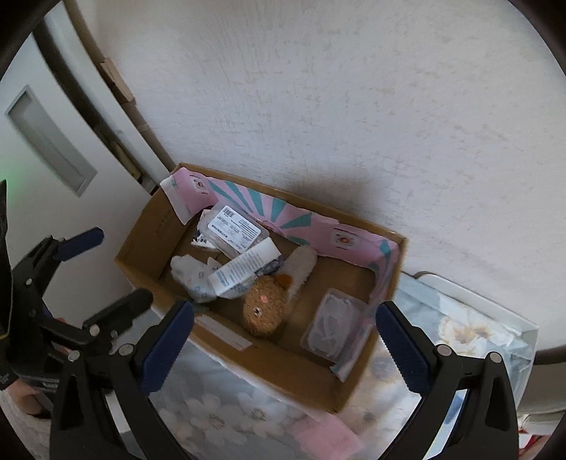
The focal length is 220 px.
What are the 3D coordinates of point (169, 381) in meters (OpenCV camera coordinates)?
(-0.166, 0.210, 0.233)

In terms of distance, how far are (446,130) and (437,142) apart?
0.010 meters

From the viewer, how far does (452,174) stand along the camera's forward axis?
0.095m

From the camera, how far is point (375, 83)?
0.267ft

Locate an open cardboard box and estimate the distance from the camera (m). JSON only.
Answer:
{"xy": [142, 247], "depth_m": 0.253}

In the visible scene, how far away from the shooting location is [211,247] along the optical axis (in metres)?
0.291

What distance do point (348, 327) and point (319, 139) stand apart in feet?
0.667

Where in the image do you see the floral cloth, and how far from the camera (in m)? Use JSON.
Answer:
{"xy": [226, 418], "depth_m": 0.200}

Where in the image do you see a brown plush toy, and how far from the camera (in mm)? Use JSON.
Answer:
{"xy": [265, 311], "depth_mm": 223}

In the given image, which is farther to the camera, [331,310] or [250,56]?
[331,310]

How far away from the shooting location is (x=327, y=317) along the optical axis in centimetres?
24.3

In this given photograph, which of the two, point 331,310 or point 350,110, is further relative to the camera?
point 331,310

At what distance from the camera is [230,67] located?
0.113m

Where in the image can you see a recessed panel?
[50, 141]

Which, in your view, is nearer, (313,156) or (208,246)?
(313,156)

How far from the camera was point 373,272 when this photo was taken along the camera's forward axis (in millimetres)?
252

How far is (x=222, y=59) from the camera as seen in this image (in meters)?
0.108

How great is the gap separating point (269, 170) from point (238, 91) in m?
0.083

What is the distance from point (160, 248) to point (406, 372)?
0.317 meters

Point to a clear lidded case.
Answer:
(331, 327)

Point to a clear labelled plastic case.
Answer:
(235, 230)

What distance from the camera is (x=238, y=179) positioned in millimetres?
225

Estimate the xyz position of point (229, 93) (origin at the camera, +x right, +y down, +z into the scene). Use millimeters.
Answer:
(-42, -109, 136)
